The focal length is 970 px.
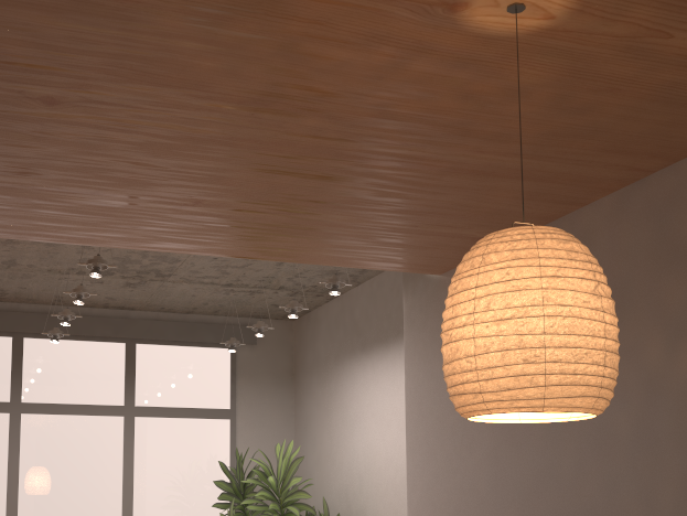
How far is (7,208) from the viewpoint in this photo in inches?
160

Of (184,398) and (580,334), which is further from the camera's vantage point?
(184,398)

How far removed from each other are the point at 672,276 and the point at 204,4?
6.65 feet

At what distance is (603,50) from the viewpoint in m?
2.80

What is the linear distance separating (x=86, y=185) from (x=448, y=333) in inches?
78.9

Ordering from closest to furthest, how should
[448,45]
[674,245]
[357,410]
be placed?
[448,45]
[674,245]
[357,410]

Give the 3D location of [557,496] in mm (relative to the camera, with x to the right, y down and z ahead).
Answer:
(911, 1015, 4108)

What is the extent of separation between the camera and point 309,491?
8883 mm

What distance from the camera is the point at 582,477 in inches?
156

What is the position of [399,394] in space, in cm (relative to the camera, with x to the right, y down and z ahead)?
(42, 102, 728)

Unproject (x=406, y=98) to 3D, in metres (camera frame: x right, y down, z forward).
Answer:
(0.19, -0.48, 3.07)

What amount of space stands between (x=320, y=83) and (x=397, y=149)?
61cm

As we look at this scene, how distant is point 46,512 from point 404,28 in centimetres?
695

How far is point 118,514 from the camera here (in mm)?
8567

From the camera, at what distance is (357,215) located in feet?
13.9

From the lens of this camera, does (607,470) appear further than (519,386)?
Yes

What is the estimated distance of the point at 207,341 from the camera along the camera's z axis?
924 cm

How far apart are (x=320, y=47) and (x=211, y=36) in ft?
0.98

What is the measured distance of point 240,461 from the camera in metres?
8.55

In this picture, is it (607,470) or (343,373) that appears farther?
(343,373)

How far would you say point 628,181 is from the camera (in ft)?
12.7

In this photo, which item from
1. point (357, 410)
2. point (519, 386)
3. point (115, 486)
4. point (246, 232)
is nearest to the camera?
point (519, 386)

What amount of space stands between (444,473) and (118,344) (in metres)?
4.72
